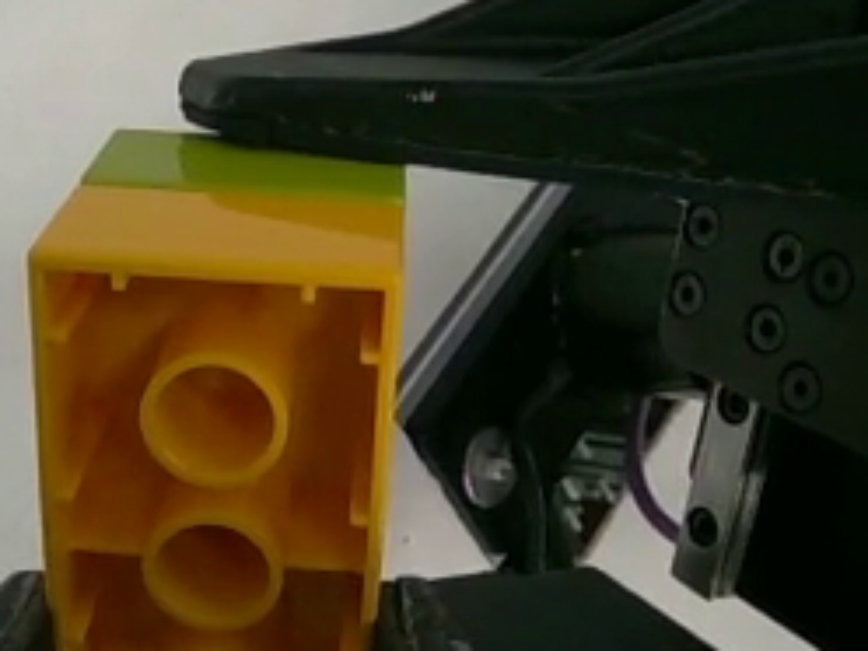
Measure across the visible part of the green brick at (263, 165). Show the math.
Actual span ≈ 3.0 cm
Opposite edges: (100, 157), (404, 173)
Span in pixels = √((404 − 100)² + (173 − 157)²) = 304 px
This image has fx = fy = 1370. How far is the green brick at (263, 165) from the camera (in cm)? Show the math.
Distance = focal length × actual span / span in pixels = 1370 × 3.0 / 304 = 13.5 cm
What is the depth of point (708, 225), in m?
0.183
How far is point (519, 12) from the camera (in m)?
0.158
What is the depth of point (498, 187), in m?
0.485
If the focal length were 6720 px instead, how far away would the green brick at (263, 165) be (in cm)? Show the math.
Distance = focal length × actual span / span in pixels = 6720 × 3.0 / 304 = 66.3 cm
